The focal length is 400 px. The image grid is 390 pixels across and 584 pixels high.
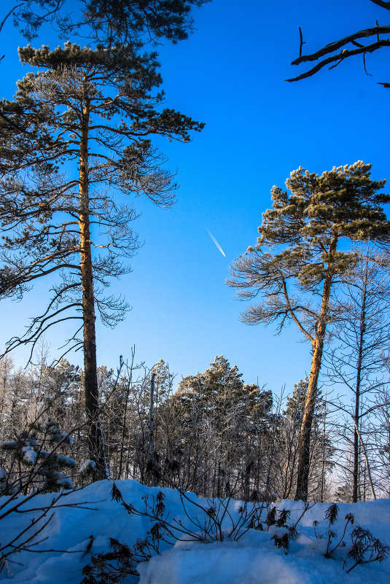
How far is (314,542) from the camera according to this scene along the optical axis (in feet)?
7.53

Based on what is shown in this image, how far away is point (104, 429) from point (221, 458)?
7.75m

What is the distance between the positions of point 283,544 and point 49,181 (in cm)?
1034

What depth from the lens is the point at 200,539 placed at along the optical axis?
240 centimetres

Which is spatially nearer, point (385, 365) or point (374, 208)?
point (385, 365)

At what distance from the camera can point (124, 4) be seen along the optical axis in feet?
16.2

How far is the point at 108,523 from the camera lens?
2828 mm

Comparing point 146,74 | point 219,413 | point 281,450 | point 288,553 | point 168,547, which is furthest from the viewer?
point 219,413

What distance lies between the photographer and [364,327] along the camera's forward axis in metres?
12.1

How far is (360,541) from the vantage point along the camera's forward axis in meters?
2.04

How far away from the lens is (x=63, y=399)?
71.6 feet

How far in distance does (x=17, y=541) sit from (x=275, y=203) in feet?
50.3

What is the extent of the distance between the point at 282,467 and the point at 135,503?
11952 mm

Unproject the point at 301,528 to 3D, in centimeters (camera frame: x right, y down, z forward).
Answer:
(73, 161, 270)

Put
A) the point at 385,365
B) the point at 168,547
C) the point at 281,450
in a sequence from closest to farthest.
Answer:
the point at 168,547
the point at 385,365
the point at 281,450

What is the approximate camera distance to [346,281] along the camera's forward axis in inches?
546

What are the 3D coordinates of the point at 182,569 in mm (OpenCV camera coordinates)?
(-62, 1386, 1974)

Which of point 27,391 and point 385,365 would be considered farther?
point 27,391

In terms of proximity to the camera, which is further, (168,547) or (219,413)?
(219,413)

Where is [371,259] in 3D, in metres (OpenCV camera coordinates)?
(6.01, -1.12, 13.48)

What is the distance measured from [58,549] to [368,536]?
194cm

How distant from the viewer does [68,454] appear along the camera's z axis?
2358 cm

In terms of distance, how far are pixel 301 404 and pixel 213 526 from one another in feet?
39.0
